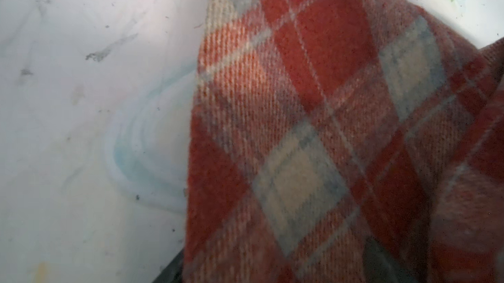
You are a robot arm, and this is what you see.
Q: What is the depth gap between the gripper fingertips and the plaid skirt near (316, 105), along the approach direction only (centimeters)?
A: 3.9
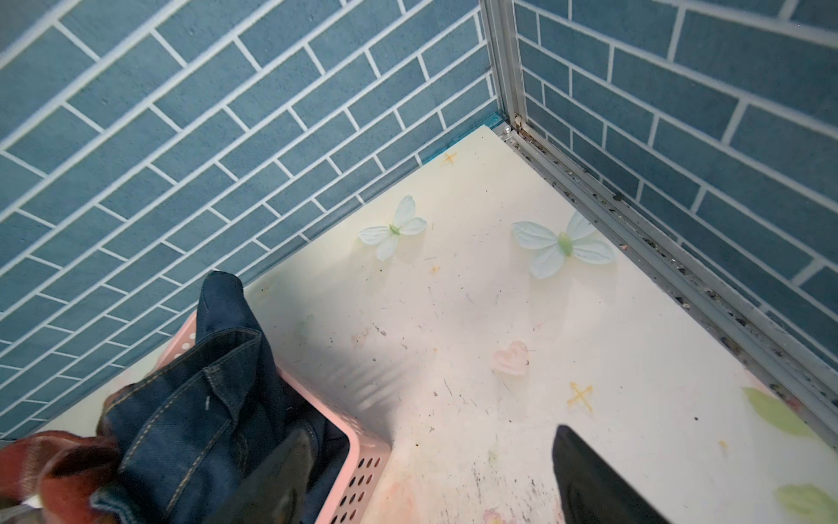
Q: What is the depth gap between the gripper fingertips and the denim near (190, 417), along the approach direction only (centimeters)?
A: 9.1
